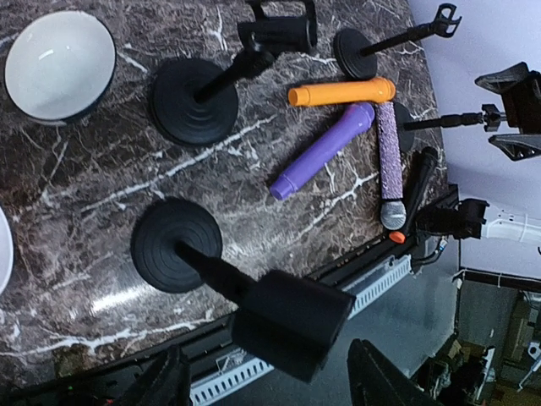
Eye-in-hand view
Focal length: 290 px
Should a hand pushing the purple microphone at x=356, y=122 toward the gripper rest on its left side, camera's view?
No.
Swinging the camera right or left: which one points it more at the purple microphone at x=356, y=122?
Right.
